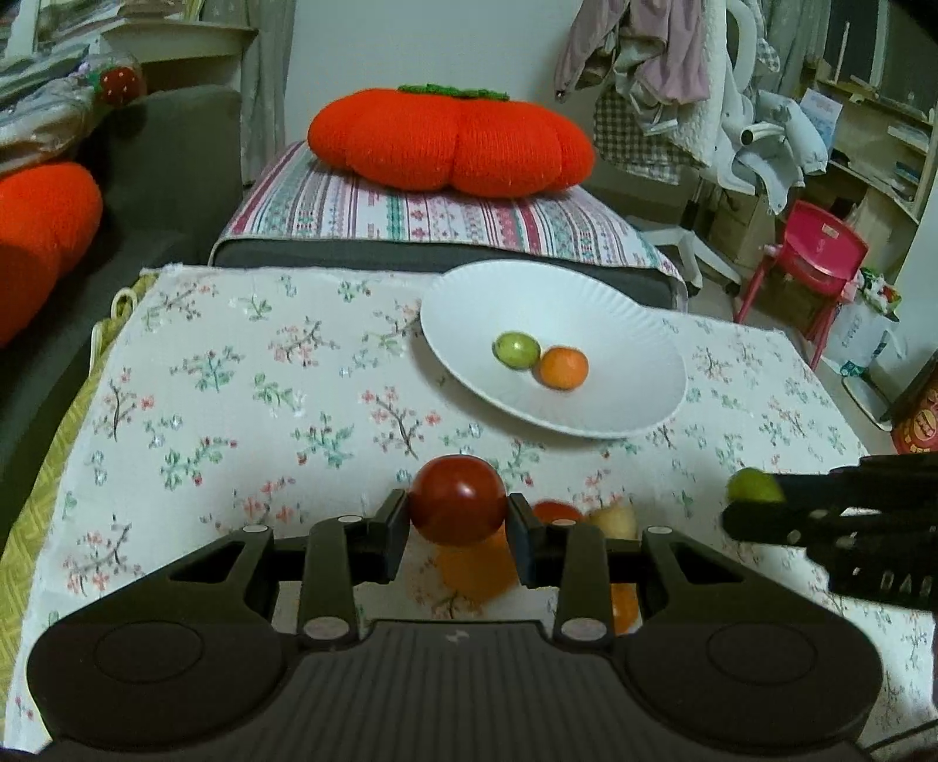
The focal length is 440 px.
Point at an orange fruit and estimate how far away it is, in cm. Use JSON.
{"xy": [564, 366], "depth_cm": 31.6}
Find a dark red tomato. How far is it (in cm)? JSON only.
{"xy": [457, 503], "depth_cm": 14.1}
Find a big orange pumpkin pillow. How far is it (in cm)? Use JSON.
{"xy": [486, 144], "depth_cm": 39.9}
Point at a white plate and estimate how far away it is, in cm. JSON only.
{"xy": [633, 387], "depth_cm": 32.3}
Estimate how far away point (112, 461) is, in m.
0.213
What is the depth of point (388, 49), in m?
1.374
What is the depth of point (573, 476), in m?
0.278
